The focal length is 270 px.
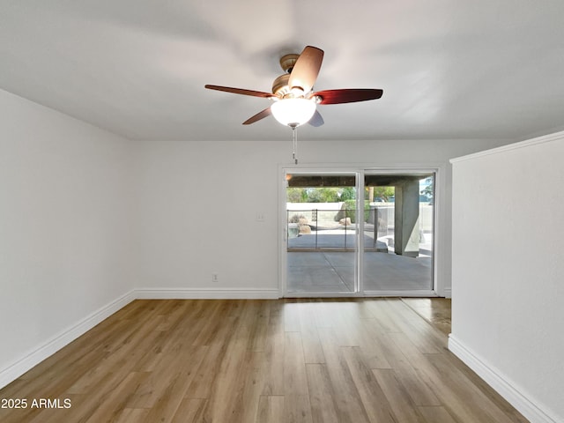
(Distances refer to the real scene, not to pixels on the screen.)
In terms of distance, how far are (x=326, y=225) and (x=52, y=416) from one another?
3495 mm

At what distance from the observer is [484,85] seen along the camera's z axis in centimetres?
206

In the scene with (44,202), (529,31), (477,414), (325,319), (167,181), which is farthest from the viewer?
(167,181)

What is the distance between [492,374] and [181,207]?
388 cm

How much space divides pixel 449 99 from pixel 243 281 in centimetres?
332

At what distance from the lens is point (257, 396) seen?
1984 millimetres

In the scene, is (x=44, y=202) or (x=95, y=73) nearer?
(x=95, y=73)

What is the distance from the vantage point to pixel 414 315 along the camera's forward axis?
11.1 feet

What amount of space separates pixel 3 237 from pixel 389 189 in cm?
444

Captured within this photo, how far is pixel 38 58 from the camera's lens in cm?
165

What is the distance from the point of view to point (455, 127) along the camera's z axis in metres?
3.26

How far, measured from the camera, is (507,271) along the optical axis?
198 cm

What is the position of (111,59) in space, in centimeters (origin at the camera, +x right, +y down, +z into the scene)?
(-106, -95, 166)

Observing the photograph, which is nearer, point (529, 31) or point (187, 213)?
point (529, 31)

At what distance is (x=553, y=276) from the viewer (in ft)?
5.40

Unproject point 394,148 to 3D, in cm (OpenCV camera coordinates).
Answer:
(168, -94, 399)

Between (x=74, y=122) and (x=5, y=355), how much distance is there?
219 cm

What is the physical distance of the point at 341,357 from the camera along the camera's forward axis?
2.49 m

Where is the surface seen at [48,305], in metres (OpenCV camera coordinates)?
(-2.20, 0.88, 2.52)

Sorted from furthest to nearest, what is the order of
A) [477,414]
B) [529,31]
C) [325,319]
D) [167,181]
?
[167,181]
[325,319]
[477,414]
[529,31]

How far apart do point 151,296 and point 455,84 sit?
4.39 metres

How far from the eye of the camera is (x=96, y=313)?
3.14 m

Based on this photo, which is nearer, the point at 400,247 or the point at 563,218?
the point at 563,218
